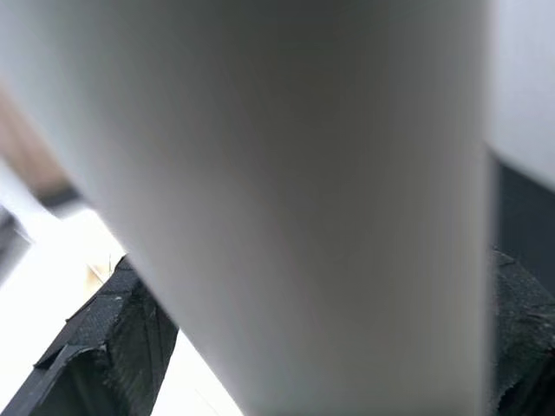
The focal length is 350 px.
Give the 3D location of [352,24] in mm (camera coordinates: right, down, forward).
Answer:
(7, -17, 33)

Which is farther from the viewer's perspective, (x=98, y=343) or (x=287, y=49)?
(x=98, y=343)

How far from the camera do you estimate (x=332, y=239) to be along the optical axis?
3.9 centimetres

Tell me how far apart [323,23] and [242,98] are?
1.0cm

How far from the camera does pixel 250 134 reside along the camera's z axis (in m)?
0.04

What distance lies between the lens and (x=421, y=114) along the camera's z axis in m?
0.04

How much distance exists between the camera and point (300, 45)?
3.2 cm

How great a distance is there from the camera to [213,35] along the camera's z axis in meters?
0.03

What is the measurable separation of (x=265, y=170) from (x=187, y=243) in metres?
0.02

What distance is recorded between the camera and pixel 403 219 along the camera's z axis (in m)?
0.04

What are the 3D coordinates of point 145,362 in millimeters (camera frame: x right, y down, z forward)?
(-24, 29, 64)

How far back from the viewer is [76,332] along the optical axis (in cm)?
5.6

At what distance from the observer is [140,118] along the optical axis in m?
0.04

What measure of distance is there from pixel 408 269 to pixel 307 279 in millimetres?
13

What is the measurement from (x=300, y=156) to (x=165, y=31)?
0.70 inches

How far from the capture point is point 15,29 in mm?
36

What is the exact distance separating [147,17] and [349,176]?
2.6 centimetres

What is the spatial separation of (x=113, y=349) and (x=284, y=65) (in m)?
0.05

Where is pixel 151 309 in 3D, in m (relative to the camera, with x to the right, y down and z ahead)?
(-0.023, 0.020, 0.064)
